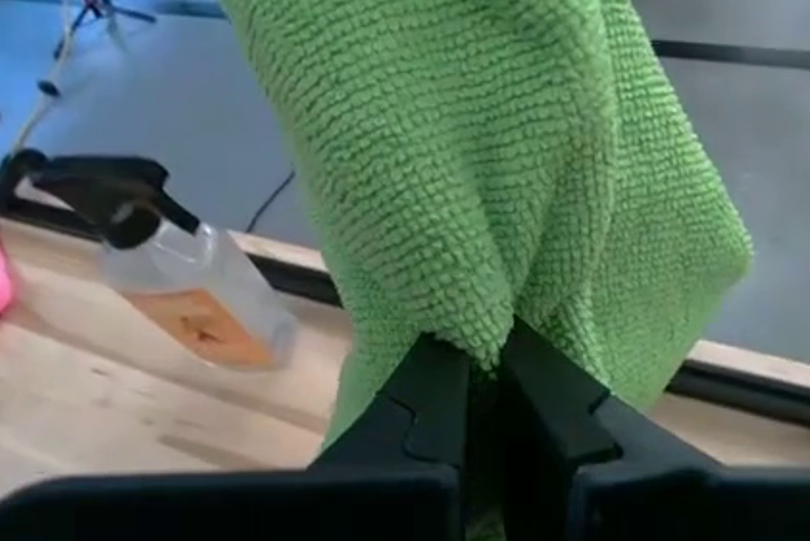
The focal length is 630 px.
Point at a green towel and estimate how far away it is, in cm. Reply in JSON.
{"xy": [518, 193], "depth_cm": 9.5}
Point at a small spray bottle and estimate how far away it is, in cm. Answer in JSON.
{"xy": [176, 264], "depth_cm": 36.8}
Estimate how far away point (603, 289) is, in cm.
11.8
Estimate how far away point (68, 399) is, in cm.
50.1
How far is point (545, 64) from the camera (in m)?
0.092
